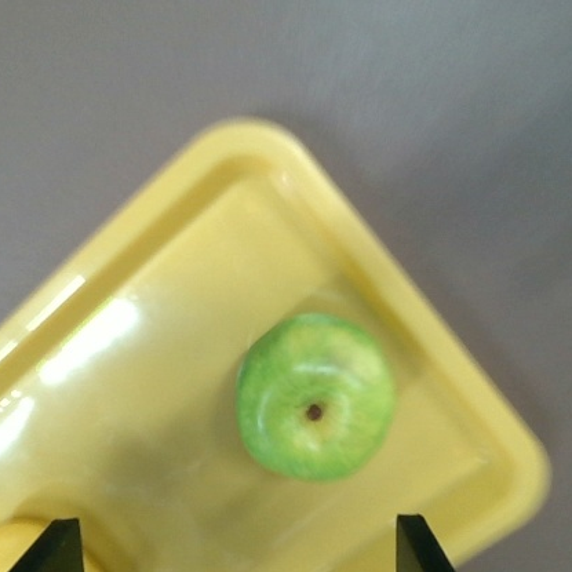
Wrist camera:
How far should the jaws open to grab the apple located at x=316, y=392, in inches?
Maybe 2.9 in.
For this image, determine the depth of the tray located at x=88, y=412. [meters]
Roughly 0.322 m.
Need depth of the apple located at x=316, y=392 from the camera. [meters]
I'd say 0.244 m.
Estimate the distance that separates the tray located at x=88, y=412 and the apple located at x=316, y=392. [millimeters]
Approximately 154 mm.
